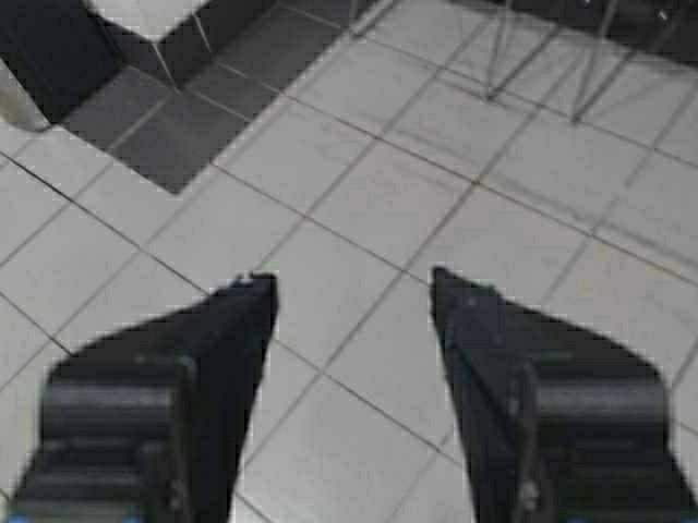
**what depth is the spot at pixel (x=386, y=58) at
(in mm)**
1807 mm

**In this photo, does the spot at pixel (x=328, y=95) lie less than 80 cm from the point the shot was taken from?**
no

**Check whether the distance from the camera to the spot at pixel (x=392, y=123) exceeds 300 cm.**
no

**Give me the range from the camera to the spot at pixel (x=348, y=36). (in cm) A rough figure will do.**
187 cm

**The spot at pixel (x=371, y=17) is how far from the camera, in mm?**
1895 mm

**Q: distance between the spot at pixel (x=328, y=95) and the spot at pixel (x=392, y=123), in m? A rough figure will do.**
0.20 m

